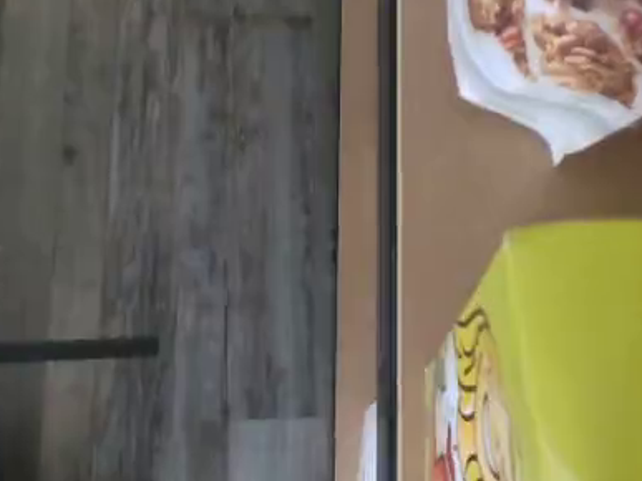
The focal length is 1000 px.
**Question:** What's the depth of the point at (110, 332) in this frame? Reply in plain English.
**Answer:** From the lens, the point at (110, 332) is about 1002 mm away.

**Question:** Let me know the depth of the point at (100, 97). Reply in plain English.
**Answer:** From the viewpoint of this photo, the point at (100, 97) is 1057 mm away.

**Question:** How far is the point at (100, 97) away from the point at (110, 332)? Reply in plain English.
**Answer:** In the real scene, the point at (100, 97) and the point at (110, 332) are separated by 245 mm, point to point.

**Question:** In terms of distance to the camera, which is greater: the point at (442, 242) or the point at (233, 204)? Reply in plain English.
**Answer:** In terms of distance to the camera, between the point at (442, 242) and the point at (233, 204) the larger belongs to the point at (233, 204).

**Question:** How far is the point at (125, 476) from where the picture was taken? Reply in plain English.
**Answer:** From the viewpoint of this photo, the point at (125, 476) is 971 mm away.

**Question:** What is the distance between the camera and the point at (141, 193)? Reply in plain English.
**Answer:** From the viewpoint of this photo, the point at (141, 193) is 1034 mm away.

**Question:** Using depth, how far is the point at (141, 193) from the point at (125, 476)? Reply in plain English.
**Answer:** The point at (141, 193) and the point at (125, 476) are 277 mm apart.

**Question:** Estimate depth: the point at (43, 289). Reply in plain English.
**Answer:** The photo places the point at (43, 289) at a depth of 1011 mm.

